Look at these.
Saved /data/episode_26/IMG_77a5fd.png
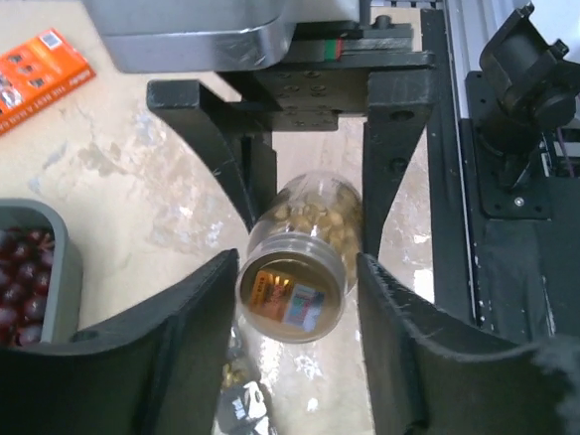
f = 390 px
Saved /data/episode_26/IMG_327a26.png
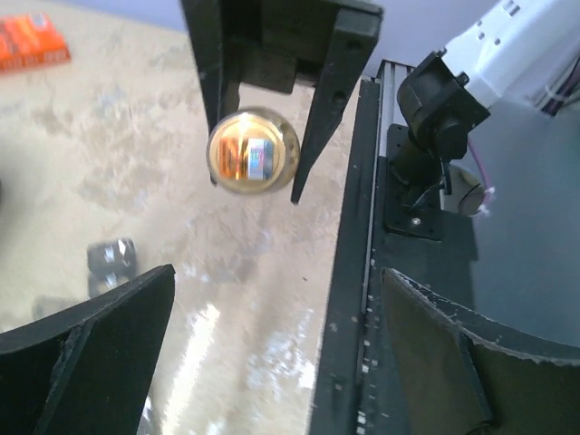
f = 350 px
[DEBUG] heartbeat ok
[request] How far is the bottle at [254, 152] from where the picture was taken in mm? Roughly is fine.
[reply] 165mm
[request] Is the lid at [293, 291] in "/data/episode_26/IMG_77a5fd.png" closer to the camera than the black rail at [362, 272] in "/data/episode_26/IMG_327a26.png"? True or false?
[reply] True
